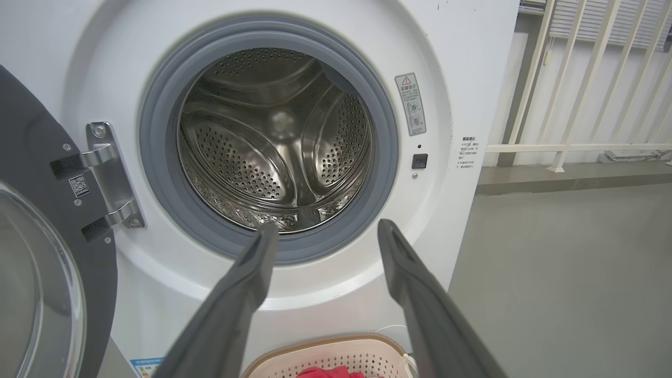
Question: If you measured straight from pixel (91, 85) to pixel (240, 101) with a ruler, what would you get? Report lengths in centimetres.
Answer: 38.1

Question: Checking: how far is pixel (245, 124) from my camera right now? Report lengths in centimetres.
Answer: 65.9

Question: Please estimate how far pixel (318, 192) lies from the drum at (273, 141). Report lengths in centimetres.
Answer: 20.0

